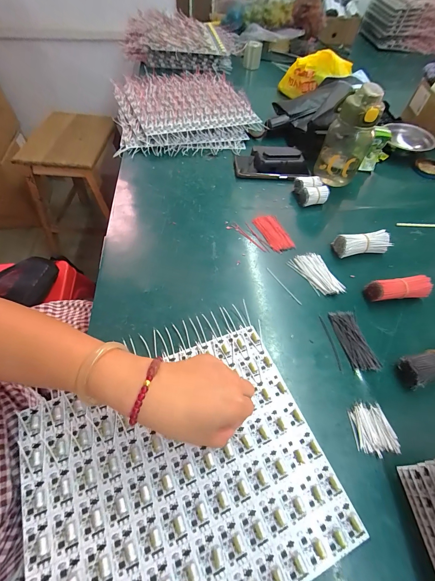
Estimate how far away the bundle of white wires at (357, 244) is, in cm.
46.3
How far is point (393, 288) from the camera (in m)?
0.400
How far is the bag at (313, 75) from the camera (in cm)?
73.4
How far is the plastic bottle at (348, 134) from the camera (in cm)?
52.4
